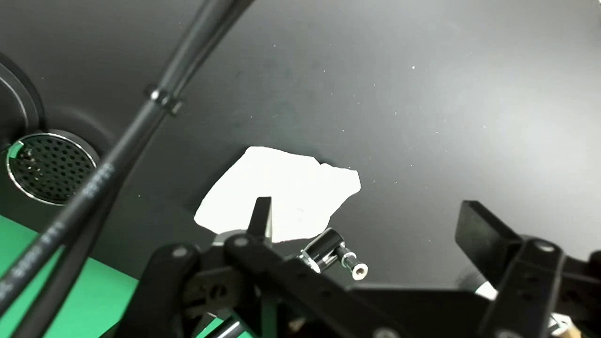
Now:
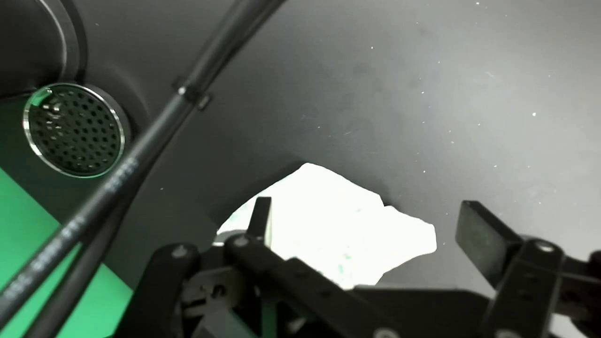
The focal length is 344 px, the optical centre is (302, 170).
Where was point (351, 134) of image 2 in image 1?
[278, 115]
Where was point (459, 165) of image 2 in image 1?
[368, 119]
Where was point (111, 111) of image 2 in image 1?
[78, 146]
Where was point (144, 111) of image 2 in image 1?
[106, 138]
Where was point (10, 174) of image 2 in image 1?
[7, 216]
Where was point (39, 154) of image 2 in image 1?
[30, 195]
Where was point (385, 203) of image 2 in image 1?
[320, 162]
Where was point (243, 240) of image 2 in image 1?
on the gripper
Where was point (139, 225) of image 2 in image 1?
[129, 229]
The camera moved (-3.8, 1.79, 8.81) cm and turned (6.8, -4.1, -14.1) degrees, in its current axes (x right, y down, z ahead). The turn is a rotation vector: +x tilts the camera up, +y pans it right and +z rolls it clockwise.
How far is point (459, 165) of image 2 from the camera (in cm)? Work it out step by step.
Match in image 1: (368, 119)
Lens distortion: small
Without the rotation = (368, 119) rotated by (-6.8, 4.1, 14.1) degrees = (399, 180)
Parallax in x = 399 − 459 = -60 px
Pixels from centre = 399 − 302 = 97 px
Depth = (focal length × move right − pixels from centre × move ahead) / parallax = (344 × (-3.8) − 97 × 8.81) / (-60) = (-1307.2 − 854.57) / (-60) = -2161.77 / (-60) = 36.0 cm
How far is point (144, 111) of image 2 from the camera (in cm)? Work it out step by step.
Match in image 1: (106, 138)
Lens distortion: small
Without the rotation = (106, 138) rotated by (-6.8, 4.1, 14.1) degrees = (147, 137)
Parallax in y = 137 − 111 = 26 px
Pixels from centre = 137 − 170 = -33 px
Depth = (focal length × move down − pixels from centre × move ahead) / parallax = (344 × 1.79 − (-33) × 8.81) / 26 = (615.76 − (-290.73)) / 26 = 906.49 / 26 = 34.9 cm
